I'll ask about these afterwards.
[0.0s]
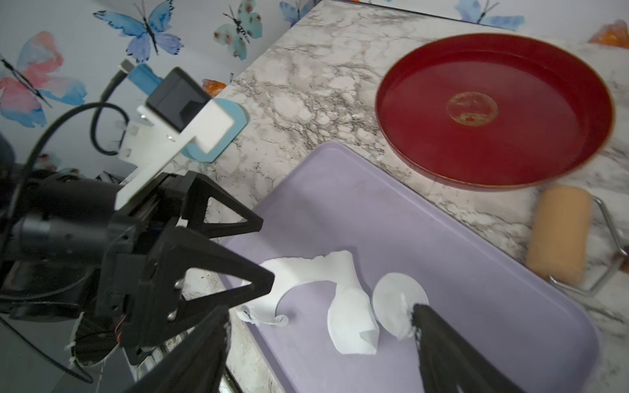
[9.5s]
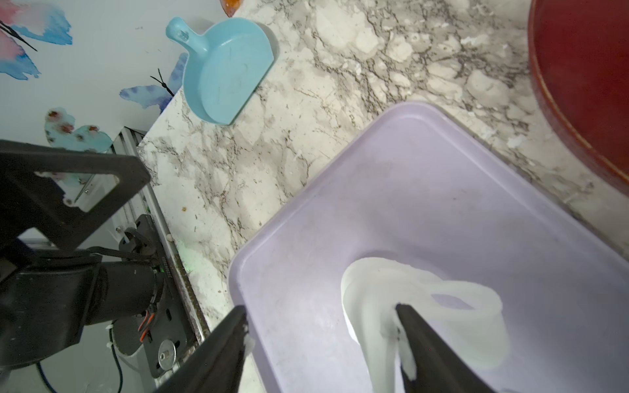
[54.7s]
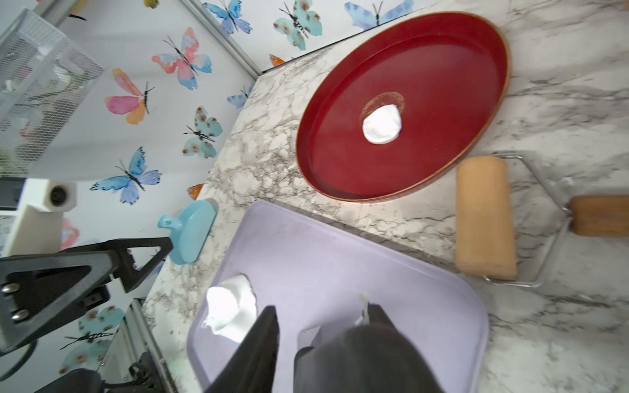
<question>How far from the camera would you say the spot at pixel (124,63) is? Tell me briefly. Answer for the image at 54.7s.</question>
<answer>It's about 54.1 cm away.</answer>
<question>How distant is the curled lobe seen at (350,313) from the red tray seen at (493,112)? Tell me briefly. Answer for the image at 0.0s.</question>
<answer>Straight line: 35.6 cm.</answer>
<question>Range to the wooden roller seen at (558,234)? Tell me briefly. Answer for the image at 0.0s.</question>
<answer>About 22.5 cm from the camera.</answer>
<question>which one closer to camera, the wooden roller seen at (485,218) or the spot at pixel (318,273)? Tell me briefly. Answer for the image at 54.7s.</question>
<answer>Should be the wooden roller seen at (485,218).</answer>
